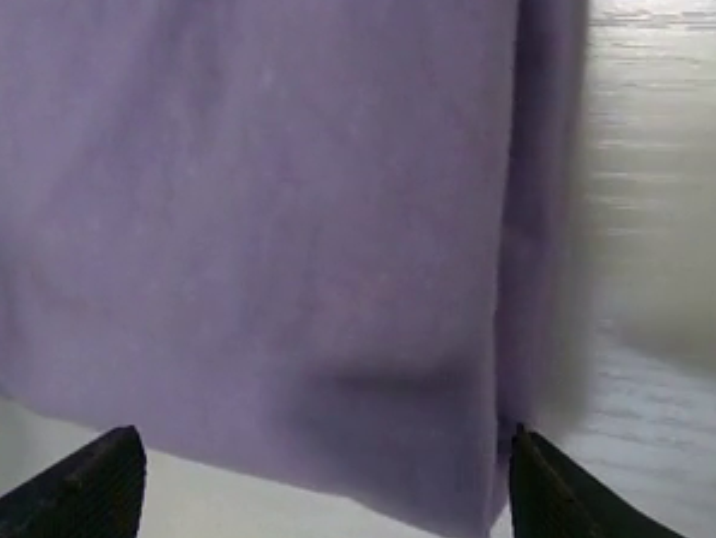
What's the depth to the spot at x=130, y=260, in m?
0.204
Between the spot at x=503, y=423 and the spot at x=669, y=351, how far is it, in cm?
3.1
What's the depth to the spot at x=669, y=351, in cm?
16.1
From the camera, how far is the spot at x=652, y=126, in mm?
154
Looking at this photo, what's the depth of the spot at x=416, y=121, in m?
0.159
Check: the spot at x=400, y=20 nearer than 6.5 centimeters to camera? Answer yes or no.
no
